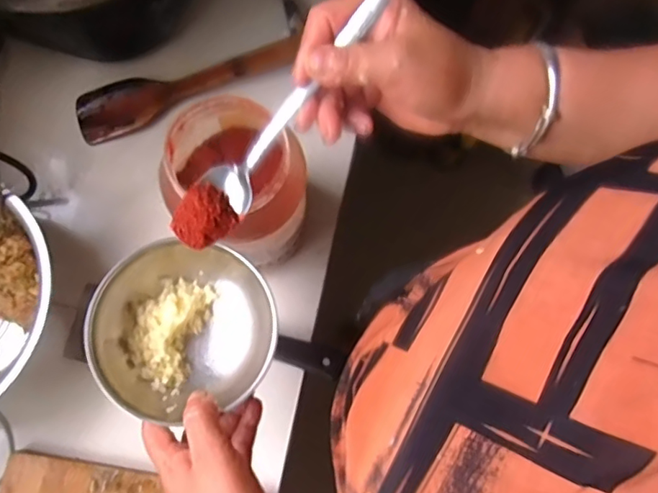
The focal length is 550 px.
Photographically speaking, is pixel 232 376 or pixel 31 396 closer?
pixel 232 376

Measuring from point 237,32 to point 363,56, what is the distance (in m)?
0.373

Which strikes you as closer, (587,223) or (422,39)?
(587,223)

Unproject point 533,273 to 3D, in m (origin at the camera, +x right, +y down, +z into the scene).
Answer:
(0.089, 0.012, 0.246)

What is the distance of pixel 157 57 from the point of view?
24.86 inches

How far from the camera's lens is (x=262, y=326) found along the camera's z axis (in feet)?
1.434

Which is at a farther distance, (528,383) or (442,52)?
(442,52)

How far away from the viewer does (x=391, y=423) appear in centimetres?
29.6

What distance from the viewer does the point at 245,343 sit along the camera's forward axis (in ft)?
1.426

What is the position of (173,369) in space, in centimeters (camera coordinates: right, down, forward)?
(-12.0, 9.5, 41.7)

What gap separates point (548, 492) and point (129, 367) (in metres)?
0.312

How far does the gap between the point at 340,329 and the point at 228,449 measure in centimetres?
79.8

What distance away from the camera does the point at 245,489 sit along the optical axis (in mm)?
337

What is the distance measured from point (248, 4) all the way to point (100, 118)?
21.5 centimetres

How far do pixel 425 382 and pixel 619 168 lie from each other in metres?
0.137

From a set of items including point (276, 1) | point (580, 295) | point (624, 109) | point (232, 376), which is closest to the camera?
point (580, 295)

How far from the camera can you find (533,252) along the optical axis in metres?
0.256

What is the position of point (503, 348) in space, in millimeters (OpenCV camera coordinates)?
(76, 45, 245)

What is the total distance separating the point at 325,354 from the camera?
0.542 meters

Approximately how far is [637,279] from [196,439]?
269 mm

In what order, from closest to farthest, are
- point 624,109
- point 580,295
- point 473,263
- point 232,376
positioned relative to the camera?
point 580,295, point 473,263, point 624,109, point 232,376

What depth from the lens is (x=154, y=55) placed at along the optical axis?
63.0 centimetres

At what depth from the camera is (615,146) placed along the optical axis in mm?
355
